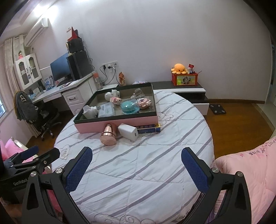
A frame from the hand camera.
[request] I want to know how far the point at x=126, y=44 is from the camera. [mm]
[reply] 1173
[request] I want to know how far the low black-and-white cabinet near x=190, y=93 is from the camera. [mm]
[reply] 1115
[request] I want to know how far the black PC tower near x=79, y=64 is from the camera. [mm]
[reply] 1114
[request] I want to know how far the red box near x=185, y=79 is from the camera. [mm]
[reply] 1173
